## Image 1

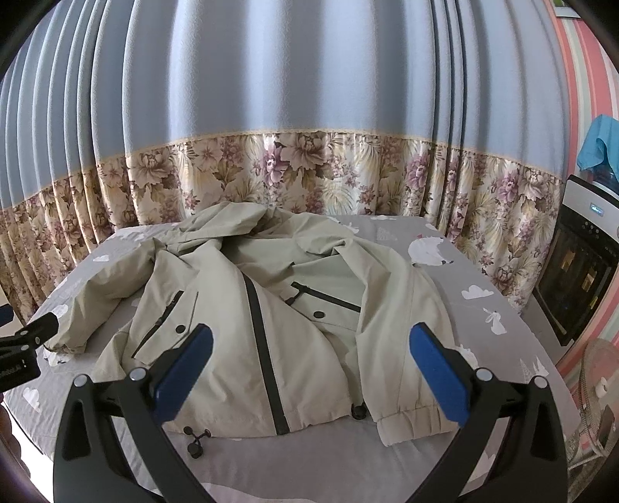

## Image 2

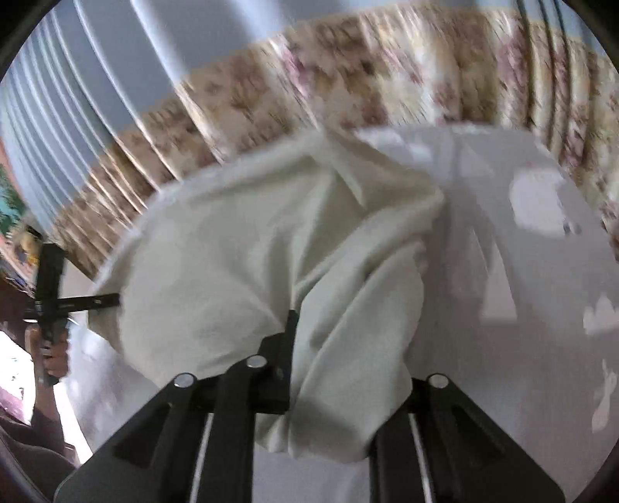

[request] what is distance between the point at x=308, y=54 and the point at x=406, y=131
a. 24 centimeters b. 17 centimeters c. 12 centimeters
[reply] a. 24 centimeters
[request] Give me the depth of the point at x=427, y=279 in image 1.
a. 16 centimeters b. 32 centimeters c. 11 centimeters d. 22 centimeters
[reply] b. 32 centimeters
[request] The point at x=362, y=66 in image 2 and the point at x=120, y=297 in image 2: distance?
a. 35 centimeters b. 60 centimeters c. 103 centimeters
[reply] b. 60 centimeters
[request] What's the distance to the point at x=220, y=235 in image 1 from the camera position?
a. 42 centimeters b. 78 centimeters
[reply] a. 42 centimeters
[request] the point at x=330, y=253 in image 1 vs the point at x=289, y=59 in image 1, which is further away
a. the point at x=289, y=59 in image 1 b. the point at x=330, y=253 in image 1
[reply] a. the point at x=289, y=59 in image 1
